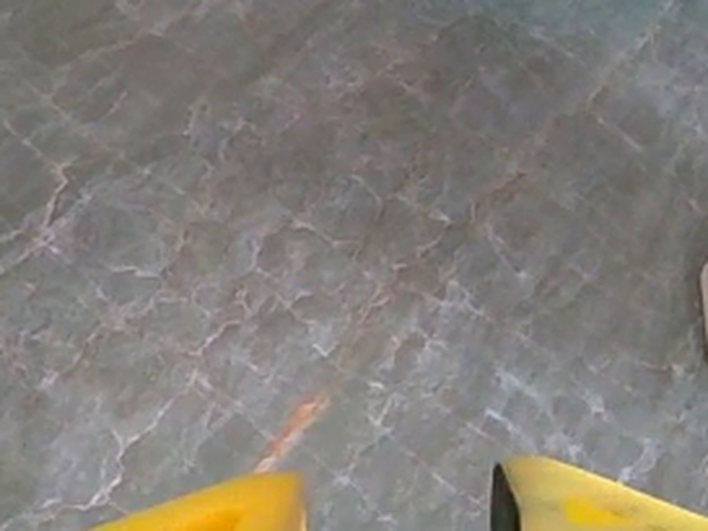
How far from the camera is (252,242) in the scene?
301mm

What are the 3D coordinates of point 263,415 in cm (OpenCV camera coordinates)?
(-2.4, 4.0, 28.1)

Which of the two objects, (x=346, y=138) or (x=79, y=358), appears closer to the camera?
(x=79, y=358)

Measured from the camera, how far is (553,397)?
313 mm

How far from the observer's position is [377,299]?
30.7 cm

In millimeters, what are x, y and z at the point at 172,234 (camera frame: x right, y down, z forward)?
(-52, -9, 294)

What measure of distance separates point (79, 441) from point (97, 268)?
47 millimetres

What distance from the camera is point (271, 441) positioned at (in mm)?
279

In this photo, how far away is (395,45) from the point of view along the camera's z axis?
0.350 meters

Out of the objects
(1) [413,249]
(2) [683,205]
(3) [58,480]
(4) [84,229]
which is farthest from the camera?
(2) [683,205]

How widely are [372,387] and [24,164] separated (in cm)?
11.6

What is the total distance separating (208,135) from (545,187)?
0.116 metres

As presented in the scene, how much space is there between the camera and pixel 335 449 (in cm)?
28.4

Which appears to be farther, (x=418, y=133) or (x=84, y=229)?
(x=418, y=133)

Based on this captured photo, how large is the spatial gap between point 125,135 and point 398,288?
93 mm

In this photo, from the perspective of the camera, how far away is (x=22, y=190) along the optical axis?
284mm

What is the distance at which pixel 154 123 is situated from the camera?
306 millimetres

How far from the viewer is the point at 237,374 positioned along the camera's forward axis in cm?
28.4

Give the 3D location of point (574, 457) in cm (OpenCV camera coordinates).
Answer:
(6.5, 5.6, 30.8)

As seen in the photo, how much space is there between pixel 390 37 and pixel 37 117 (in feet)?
0.406

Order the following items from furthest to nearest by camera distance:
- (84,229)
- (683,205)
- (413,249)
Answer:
(683,205), (413,249), (84,229)

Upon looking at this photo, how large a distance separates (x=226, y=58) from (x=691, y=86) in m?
0.186

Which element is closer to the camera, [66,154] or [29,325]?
[29,325]
